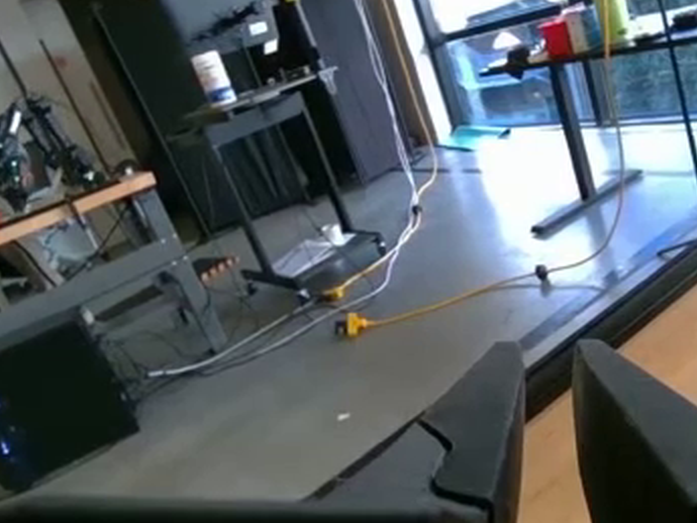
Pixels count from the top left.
Query: What is the depth value of the surface at (346, 47)?
A: 14.3 ft
B: 3.6 ft
C: 1.8 ft
D: 7.2 ft
Result: A
Query: What's the depth to the surface at (528, 285)?
A: 17.7 ft
B: 8.4 ft
Result: B
Query: What margin of depth does the surface at (427, 136) have over the surface at (23, 41)?
A: 3.5 ft
B: 2.5 ft
Result: B
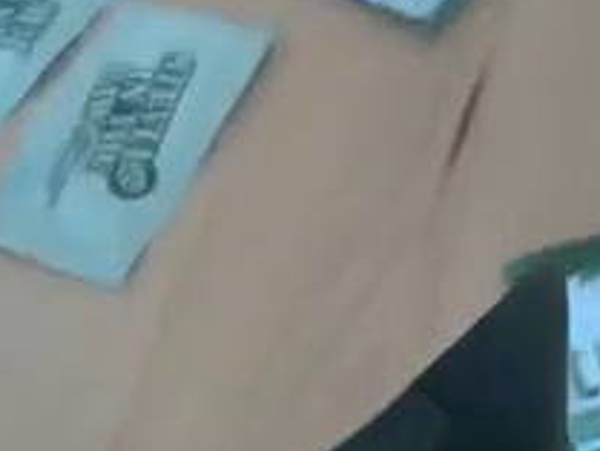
Query: What is the depth value of the surface at (70, 205)?
A: 0.3 ft
B: 0.6 ft
Result: B
Query: What's the depth to the surface at (535, 288) (feet)?
Result: 0.3 ft
Query: What margin of depth does the surface at (305, 44) have over the surface at (245, 334) (feet)?
Result: 0.1 ft
